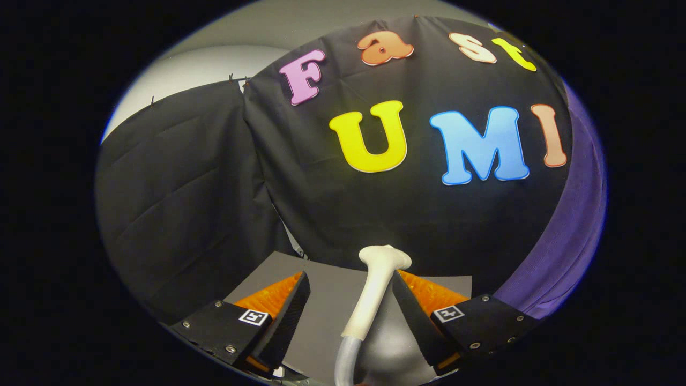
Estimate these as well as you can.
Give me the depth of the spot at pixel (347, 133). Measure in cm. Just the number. 65.7
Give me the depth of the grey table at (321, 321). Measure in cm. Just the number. 25.9
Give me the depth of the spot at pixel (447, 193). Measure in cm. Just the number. 59.4
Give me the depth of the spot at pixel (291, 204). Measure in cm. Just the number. 91.7
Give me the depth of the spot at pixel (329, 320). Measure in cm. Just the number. 26.0
